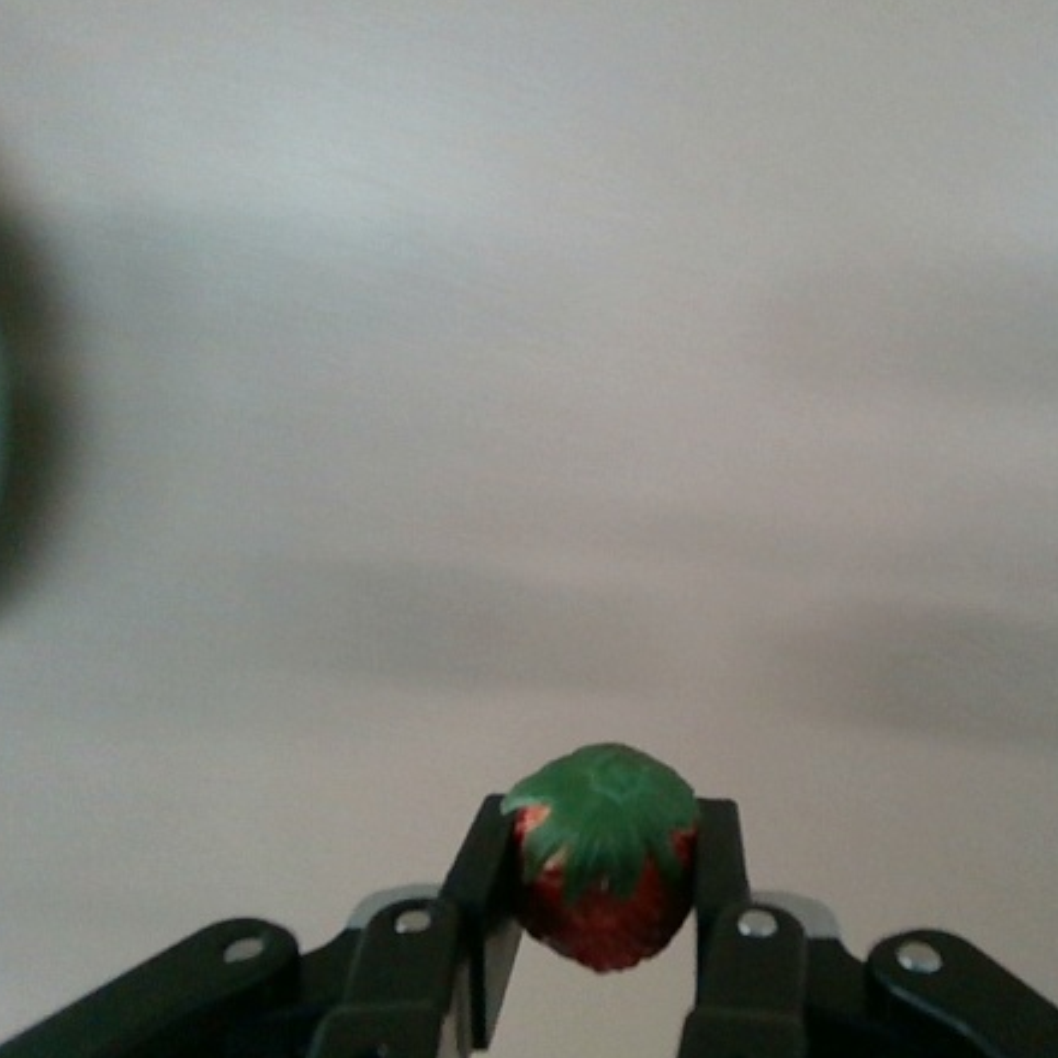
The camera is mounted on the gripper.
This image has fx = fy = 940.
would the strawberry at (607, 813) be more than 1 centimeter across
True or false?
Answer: true
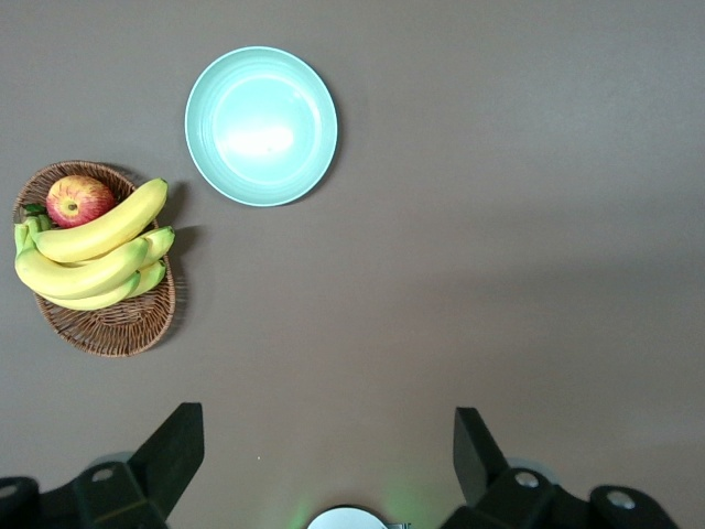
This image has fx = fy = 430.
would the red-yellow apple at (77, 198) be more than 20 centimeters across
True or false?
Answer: false
